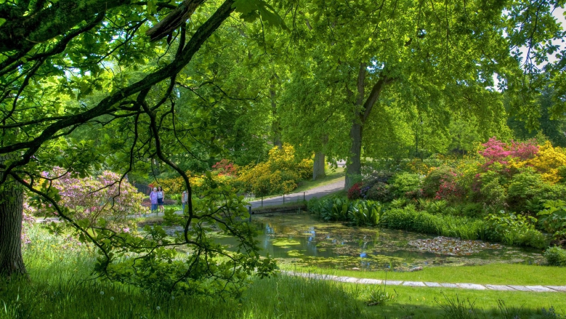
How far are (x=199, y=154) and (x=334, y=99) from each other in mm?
13924

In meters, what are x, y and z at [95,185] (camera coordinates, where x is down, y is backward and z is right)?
(0.63, -10.05, -4.58)

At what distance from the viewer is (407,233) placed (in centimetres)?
1628

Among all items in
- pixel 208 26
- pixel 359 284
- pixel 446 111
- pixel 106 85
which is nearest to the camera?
pixel 208 26

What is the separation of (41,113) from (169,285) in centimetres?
266

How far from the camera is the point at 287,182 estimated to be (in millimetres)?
29891

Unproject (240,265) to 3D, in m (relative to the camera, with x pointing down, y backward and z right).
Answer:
(1.19, -4.62, -0.48)

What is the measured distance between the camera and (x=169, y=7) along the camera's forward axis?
4.02 metres

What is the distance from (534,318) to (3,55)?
5680 mm

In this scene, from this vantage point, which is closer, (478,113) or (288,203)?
(478,113)

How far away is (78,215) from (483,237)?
1270 centimetres

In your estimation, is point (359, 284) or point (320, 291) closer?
point (320, 291)

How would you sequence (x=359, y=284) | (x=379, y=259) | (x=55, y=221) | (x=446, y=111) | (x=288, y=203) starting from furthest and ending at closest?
(x=288, y=203) → (x=446, y=111) → (x=55, y=221) → (x=379, y=259) → (x=359, y=284)

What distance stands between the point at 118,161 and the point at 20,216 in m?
2.07

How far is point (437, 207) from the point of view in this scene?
17422 mm

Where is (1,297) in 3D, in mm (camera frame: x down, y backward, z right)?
(1297, -3883, -2659)

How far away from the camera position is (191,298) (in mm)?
4246

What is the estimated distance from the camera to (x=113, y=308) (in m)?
3.64

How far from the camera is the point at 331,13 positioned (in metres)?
6.07

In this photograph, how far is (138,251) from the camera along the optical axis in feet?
14.1

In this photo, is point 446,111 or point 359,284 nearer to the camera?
point 359,284

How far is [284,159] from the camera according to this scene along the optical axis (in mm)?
31359

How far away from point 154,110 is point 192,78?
70 centimetres
